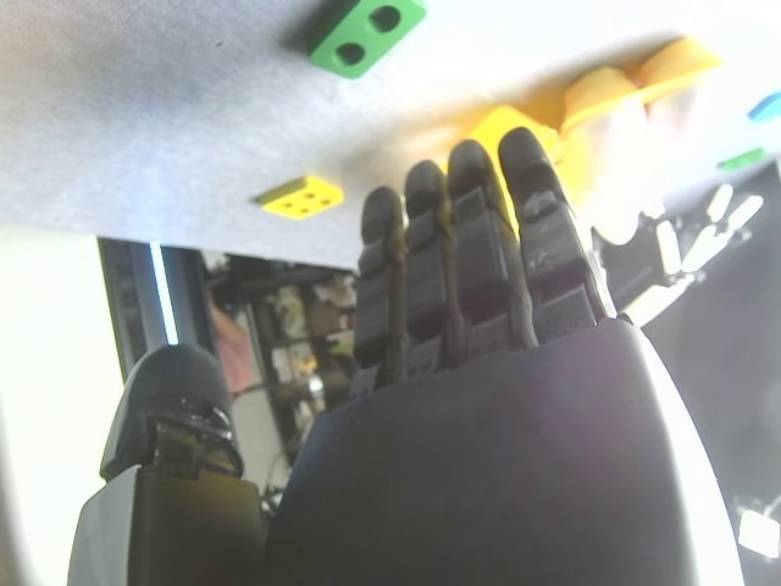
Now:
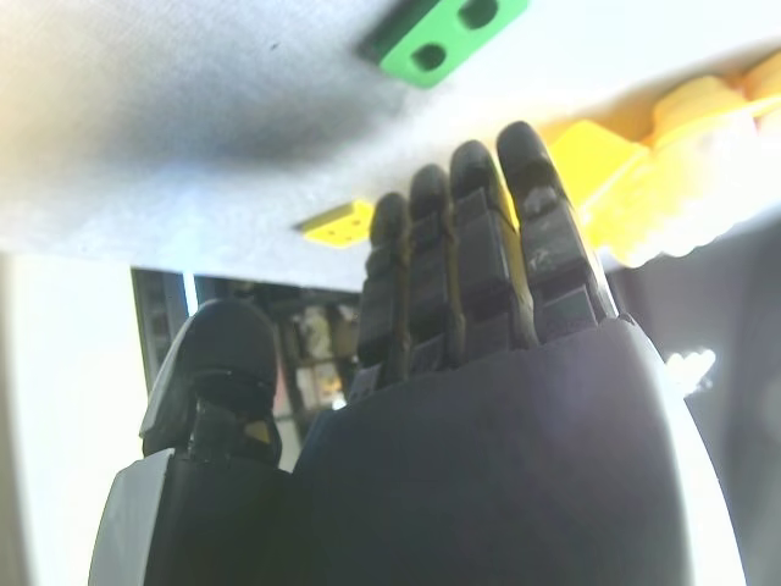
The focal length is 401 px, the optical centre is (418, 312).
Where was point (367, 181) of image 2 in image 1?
[316, 157]
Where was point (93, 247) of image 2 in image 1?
[65, 217]
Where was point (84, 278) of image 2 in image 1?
[54, 252]
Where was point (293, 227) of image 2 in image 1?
[252, 200]
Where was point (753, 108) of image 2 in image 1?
[641, 94]
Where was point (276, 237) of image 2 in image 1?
[237, 209]
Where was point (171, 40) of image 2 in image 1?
[131, 40]
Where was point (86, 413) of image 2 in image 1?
[61, 379]
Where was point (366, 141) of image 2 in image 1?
[309, 121]
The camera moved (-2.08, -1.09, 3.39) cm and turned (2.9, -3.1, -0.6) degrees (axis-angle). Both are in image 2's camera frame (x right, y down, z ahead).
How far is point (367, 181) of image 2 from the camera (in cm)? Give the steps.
Same point in image 1: (316, 157)
Lens distortion: small
Without the rotation = (316, 157) rotated by (-2.9, 3.1, 0.6) degrees = (342, 181)
Disparity in x = 342 - 367 = -25 px
Pixels from centre = 342 - 418 = -76 px
Depth = (focal length * move right - pixels from centre * move ahead) / disparity = (401 * (-2.08) - (-76) * 3.39) / (-25) = (-834.08 - (-257.64)) / (-25) = -576.44 / (-25) = 23.1 cm
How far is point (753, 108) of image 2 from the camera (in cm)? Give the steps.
Same point in image 1: (641, 94)
Lens distortion: small
Without the rotation = (641, 94) rotated by (-2.9, 3.1, 0.6) degrees = (666, 116)
Disparity in x = 666 - 753 = -87 px
Pixels from centre = 666 - 418 = 248 px
Depth = (focal length * move right - pixels from centre * move ahead) / disparity = (401 * (-2.08) - 248 * 3.39) / (-87) = (-834.08 - 840.72) / (-87) = -1674.8 / (-87) = 19.3 cm
